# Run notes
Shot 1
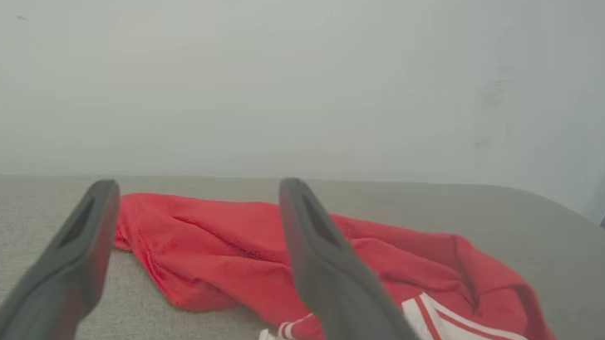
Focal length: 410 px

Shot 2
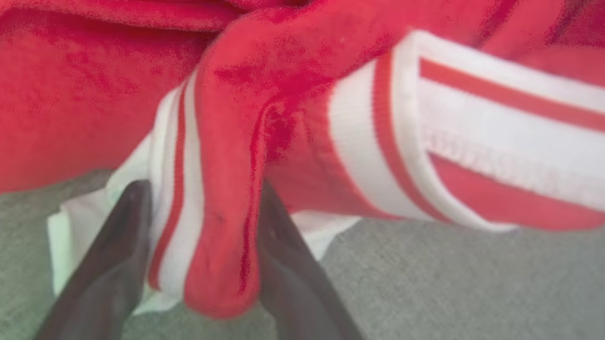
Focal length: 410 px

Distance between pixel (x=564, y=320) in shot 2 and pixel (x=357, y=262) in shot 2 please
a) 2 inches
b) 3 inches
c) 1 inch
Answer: b) 3 inches
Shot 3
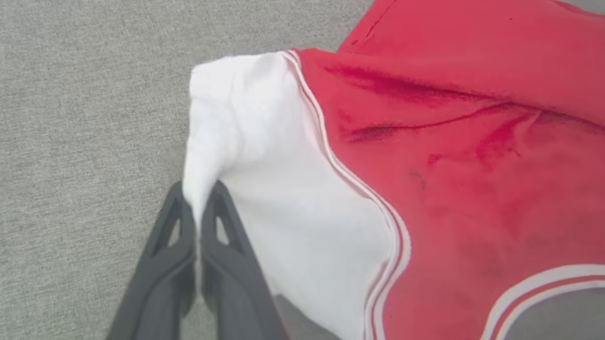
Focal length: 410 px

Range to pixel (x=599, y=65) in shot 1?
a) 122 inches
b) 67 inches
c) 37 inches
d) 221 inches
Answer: c) 37 inches
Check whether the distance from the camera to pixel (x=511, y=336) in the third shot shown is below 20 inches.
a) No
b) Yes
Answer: b) Yes
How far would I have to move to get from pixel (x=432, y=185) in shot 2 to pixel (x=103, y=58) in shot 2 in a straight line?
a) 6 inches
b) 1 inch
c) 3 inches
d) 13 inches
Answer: c) 3 inches
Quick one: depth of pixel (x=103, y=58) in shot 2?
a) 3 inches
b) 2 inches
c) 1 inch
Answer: a) 3 inches
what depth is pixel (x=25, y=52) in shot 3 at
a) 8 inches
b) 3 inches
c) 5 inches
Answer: a) 8 inches
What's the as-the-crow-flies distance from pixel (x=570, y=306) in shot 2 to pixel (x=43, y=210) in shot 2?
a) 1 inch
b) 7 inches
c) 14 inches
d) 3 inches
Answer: b) 7 inches
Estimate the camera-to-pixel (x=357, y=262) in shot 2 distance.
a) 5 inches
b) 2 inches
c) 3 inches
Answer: a) 5 inches
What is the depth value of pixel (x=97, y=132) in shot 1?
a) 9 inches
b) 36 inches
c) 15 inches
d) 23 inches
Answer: d) 23 inches
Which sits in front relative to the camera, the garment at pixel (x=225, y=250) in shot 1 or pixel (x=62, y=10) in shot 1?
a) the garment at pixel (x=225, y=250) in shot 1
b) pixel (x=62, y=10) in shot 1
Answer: a) the garment at pixel (x=225, y=250) in shot 1
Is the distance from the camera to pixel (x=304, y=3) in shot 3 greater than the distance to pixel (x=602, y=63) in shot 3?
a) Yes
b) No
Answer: b) No
